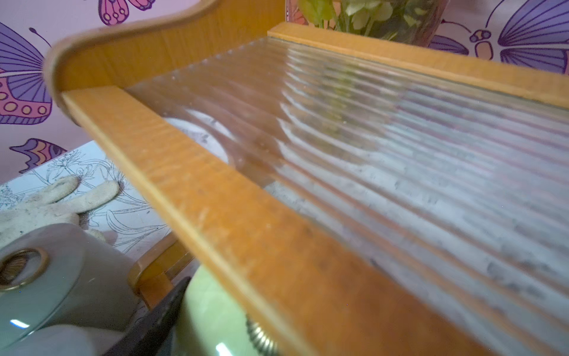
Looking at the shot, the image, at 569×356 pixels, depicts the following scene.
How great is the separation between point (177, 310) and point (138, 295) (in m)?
0.125

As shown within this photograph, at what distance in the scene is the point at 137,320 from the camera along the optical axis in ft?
0.587

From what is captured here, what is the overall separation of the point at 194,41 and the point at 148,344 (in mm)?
143

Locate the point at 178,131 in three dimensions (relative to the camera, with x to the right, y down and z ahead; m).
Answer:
(-0.038, -0.015, 0.075)

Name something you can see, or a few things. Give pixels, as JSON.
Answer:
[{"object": "shelf", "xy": [215, 200]}]

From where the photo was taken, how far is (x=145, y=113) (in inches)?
3.19

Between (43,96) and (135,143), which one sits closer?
(135,143)

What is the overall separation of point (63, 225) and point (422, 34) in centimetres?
34.2

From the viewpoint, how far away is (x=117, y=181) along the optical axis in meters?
0.280

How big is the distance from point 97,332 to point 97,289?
0.034m

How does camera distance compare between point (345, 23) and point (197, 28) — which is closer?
point (197, 28)

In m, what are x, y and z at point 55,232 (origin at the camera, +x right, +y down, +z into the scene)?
(-0.161, 0.039, 0.144)

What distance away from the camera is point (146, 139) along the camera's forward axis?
7.0 centimetres

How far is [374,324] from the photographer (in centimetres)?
5.8

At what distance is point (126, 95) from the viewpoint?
90mm

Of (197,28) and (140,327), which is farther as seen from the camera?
(197,28)

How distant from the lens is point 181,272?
0.641ft

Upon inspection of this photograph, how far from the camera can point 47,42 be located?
1.010 ft
